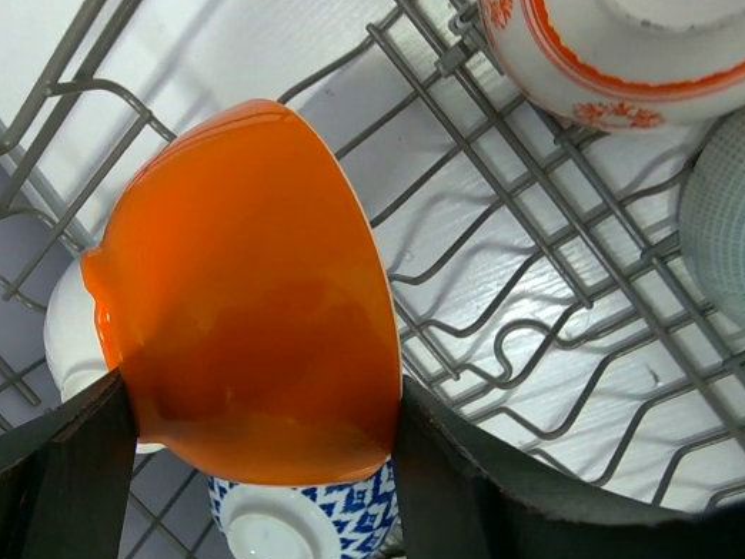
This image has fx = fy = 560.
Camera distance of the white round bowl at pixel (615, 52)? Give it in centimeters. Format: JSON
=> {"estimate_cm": 15.4}
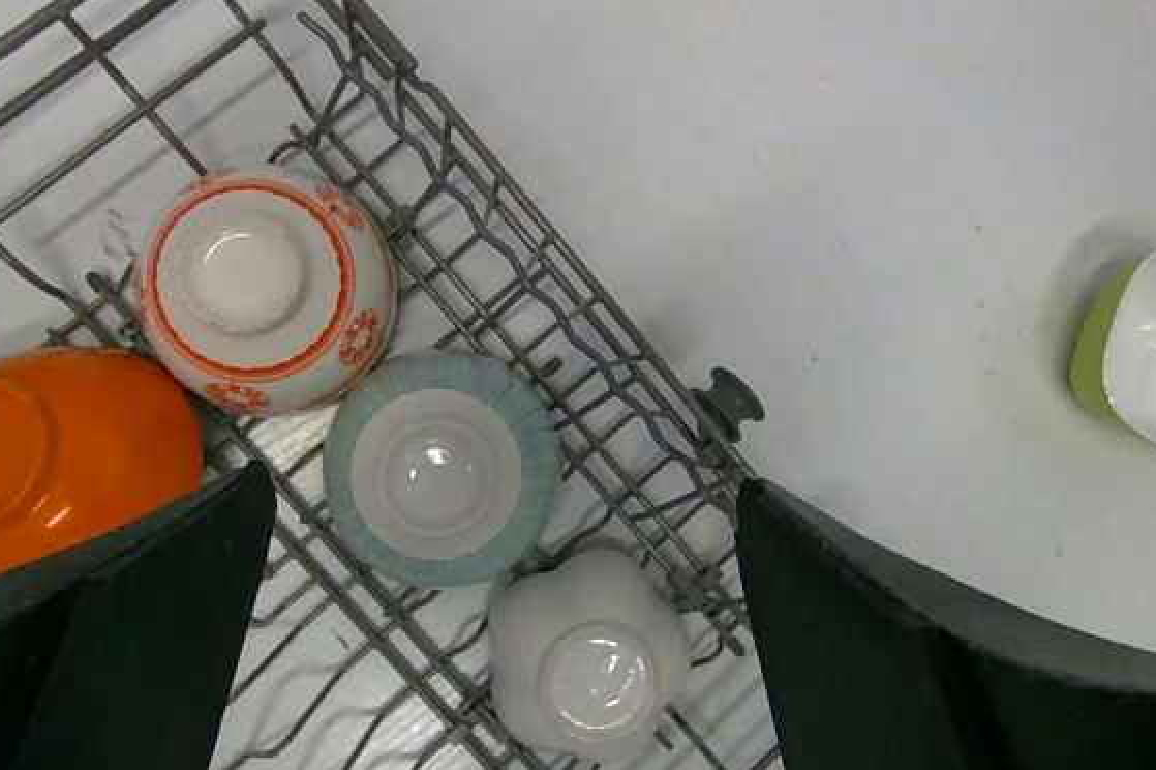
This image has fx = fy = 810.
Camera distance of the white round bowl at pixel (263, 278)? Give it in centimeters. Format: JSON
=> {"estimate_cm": 31.4}
